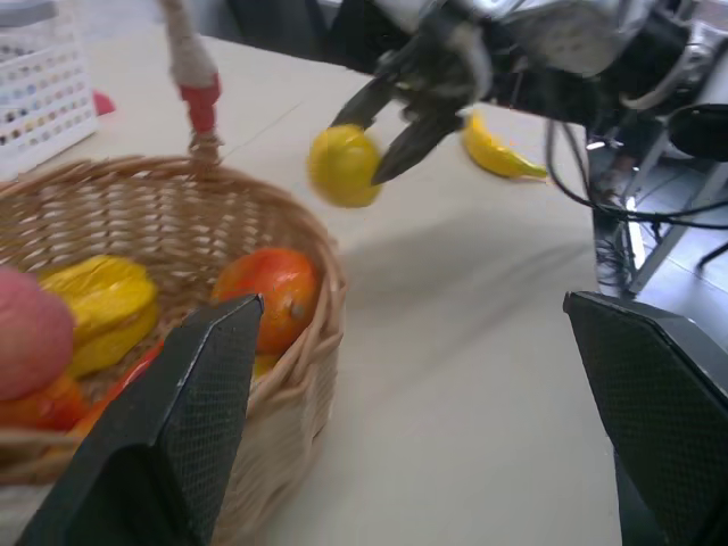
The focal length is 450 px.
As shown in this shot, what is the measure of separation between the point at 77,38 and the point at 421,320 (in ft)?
1.388

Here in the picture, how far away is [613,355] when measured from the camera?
0.273 feet

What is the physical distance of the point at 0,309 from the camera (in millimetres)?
180

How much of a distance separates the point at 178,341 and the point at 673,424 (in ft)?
0.255

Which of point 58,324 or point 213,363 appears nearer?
point 213,363

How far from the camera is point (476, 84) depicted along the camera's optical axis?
10.67 inches

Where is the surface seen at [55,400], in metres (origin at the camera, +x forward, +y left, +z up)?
(0.210, 0.146, -0.060)

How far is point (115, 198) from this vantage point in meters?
0.280

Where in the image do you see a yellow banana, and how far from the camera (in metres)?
(501,154), 0.527 metres

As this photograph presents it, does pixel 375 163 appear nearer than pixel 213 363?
No

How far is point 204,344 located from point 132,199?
0.833 ft

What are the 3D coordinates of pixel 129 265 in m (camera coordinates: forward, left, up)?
(0.281, 0.148, 0.006)

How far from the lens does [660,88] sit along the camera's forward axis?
1.020 feet

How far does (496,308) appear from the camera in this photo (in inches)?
13.93

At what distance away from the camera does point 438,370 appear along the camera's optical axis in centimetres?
30.1

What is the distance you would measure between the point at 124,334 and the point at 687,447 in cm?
27.3

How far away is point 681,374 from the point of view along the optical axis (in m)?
0.066

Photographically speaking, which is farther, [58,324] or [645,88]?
[645,88]
